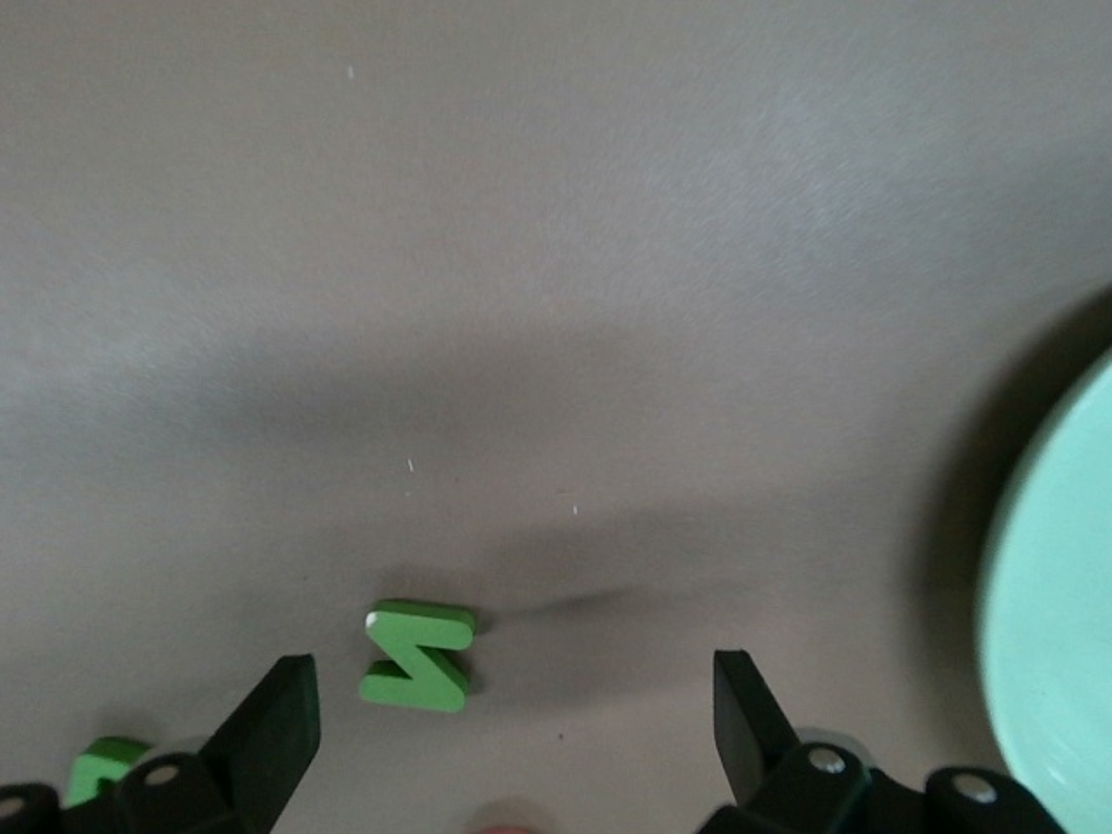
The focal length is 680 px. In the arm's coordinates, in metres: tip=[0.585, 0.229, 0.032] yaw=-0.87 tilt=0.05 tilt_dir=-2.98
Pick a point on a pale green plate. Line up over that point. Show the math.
Pale green plate: at (1045, 617)
Going straight down, the gripper lands at: (525, 602)
Error right in the picture ≈ 0.152 m
Error up in the picture ≈ -0.006 m
Picture right, in the arm's axes = (cos(yaw), sin(yaw)) = (cos(-0.87), sin(-0.87)) = (0.645, -0.764)
Picture up, in the arm's axes = (-sin(yaw), cos(yaw)) = (0.764, 0.645)
Move = error right × picture right + error up × picture up = 0.152 × (0.645, -0.764) + (-0.006) × (0.764, 0.645) = (0.093, -0.120) m
Target = tip + move = (0.585, 0.229) + (0.093, -0.120) = (0.678, 0.109) m
Distance to move = √(0.093² + (-0.120)²) = 0.152 m
Lined up before the move (within 0.02 m)? 0.152 ≥ 0.02, so no
